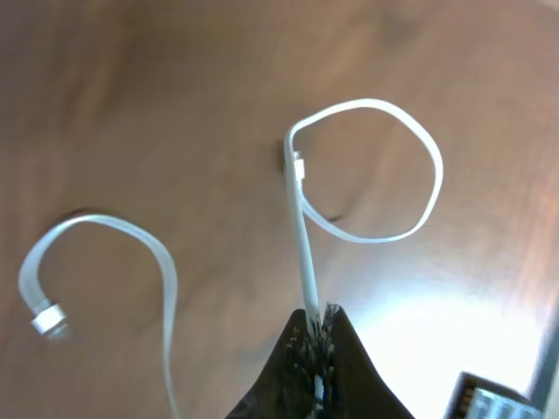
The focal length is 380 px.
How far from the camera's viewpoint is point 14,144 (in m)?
0.322

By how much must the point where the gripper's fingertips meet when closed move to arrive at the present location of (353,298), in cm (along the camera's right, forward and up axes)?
(5.8, 23.3, -4.4)

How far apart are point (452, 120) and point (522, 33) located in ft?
0.357

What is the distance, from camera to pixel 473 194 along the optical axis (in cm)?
33.1

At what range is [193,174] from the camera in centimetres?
32.5

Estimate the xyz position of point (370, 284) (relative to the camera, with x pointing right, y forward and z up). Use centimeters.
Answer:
(8.1, 32.8, -6.6)

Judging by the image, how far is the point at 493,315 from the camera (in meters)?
0.331

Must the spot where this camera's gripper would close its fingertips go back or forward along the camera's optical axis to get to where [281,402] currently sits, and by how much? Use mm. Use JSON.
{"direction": "back", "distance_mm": 39}

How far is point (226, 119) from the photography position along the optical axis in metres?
0.326

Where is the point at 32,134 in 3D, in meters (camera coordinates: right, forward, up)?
(-0.201, 0.323, 0.061)

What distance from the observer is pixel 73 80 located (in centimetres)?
32.3

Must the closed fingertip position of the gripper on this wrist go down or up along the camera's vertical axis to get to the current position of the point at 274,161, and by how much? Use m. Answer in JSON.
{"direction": "up", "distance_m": 0.076}

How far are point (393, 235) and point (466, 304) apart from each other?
0.093 meters

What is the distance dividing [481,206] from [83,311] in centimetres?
35.6

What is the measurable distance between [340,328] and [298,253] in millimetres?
248

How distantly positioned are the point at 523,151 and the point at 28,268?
1.449 feet

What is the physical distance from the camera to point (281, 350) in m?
0.071

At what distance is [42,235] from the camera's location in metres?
0.322

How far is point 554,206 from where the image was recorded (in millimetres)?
332

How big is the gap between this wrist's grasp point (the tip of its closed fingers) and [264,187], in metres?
0.238

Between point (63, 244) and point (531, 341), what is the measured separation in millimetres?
421

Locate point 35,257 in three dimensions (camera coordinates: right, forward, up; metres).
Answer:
(-0.198, 0.322, -0.039)
